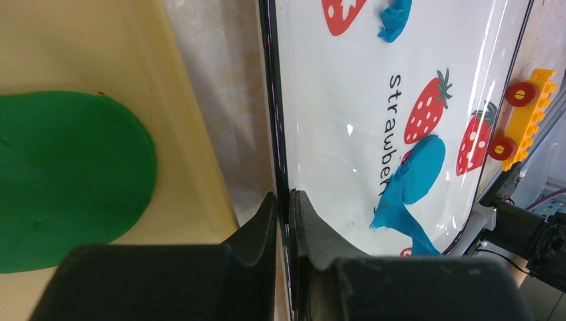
[request] From where the camera stands, is pixel [491, 108] or pixel [185, 106] closer? Answer in a sentence.
[reply] It's pixel [185, 106].
[request] From where the camera stands, is pixel [510, 297] or pixel [343, 83] closer? Answer in a sentence.
[reply] It's pixel [510, 297].
[request] How far into the scene is pixel [430, 151], counting from the camera? Answer in a sentence.
[reply] It's roughly 23.7 cm from the lens.
[request] Camera-to-pixel [497, 51] range? Tell me briefly.
[reply] About 25.6 cm from the camera.
[request] depth of pixel [418, 199]
Answer in a sentence.
[reply] I'd say 25.9 cm.
[request] Between pixel [418, 199] and pixel [491, 108], what's the distance? Answer in a sentence.
[reply] It comes to 13.2 cm.
